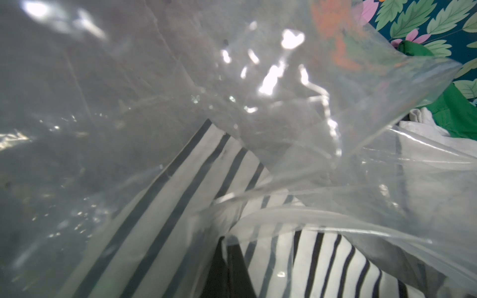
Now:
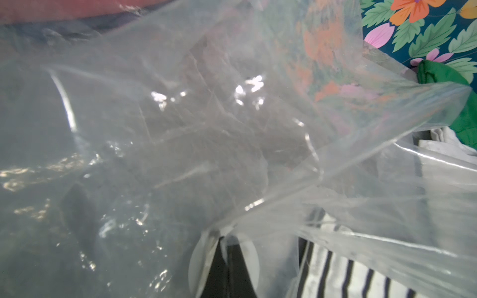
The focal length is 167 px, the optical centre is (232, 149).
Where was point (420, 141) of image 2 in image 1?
[401, 122]
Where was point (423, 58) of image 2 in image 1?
[403, 39]
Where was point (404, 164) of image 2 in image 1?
[384, 145]
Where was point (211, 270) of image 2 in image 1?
on the gripper
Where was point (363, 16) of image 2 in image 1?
out of view
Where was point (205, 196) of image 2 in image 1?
[169, 186]
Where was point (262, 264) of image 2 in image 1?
hidden
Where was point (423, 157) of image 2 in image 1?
[405, 137]
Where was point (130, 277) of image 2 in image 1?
out of view
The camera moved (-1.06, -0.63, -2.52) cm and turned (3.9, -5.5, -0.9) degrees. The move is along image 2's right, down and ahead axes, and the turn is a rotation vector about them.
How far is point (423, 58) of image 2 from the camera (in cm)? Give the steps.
Same point in image 1: (403, 39)
Lens distortion: small, but non-square pixels can throw off triangulation
Estimated depth ~ 34.1 cm
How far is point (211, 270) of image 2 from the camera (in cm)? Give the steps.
Same point in image 1: it moves with the camera, so can't triangulate
Estimated depth ~ 7.0 cm
